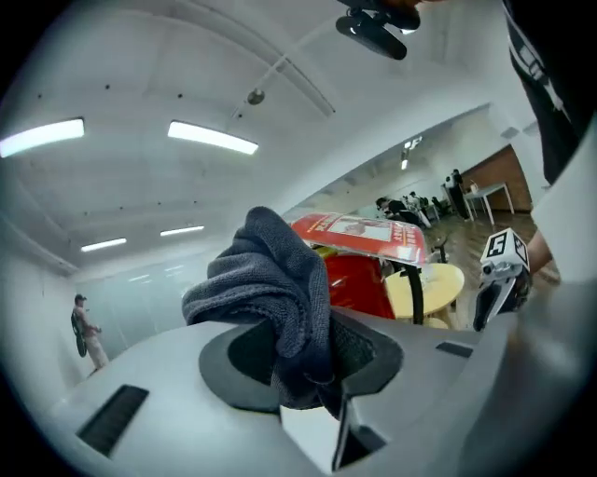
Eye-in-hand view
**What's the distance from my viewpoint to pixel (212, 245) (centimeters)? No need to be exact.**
482 centimeters.

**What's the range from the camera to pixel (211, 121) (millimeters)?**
1740 millimeters.

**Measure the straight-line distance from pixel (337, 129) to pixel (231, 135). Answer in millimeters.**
1981 millimeters.

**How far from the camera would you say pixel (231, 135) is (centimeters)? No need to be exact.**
148 centimeters.

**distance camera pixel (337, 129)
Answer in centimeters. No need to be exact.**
231 centimeters.

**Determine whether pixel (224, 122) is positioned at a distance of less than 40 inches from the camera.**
No.

